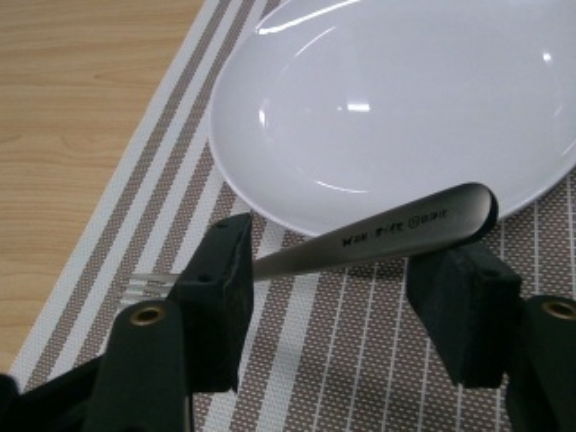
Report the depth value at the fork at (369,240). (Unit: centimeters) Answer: 9 centimeters.
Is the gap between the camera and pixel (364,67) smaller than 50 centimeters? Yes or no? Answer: Yes.
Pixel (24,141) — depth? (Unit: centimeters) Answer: 30 centimeters.
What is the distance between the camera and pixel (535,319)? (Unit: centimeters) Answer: 6 centimeters.
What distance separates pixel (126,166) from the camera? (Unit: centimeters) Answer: 26 centimeters.
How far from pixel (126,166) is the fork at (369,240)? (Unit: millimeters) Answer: 208 millimeters.
